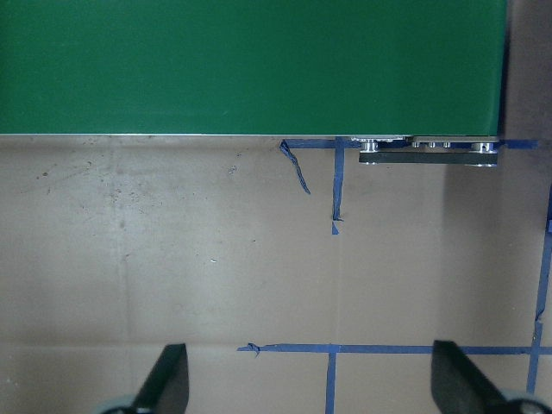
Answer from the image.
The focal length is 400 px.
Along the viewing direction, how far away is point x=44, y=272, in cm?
About 46.9 centimetres.
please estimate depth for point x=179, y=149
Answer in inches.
About 17.4 inches.
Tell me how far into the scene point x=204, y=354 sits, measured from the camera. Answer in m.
About 0.480 metres.
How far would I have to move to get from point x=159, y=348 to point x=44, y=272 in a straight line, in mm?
About 162 millimetres.
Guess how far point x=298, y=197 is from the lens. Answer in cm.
About 44.8 centimetres.
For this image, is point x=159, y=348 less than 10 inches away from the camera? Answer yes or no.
No.
